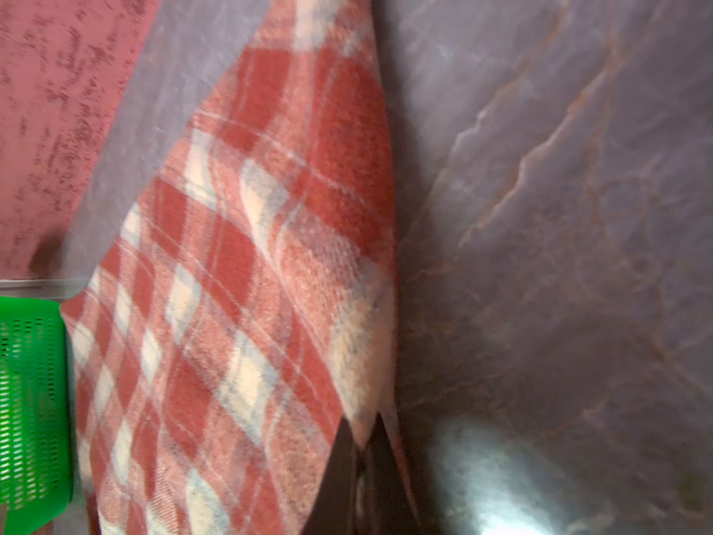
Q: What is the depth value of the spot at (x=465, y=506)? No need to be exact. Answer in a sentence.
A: The distance from the camera to the spot at (x=465, y=506) is 10 centimetres.
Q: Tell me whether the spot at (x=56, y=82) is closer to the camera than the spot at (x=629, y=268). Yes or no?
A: no
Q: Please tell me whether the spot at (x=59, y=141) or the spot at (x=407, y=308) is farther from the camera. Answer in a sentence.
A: Given the spot at (x=59, y=141) and the spot at (x=407, y=308), the farther one from the lens is the spot at (x=59, y=141).
